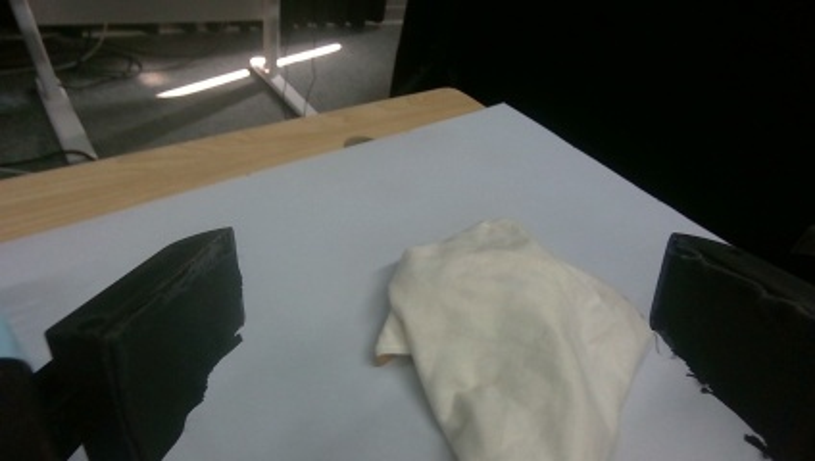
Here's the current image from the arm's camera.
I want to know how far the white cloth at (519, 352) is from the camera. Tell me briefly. Measured from the camera, the white cloth at (519, 352) is 259 mm away.
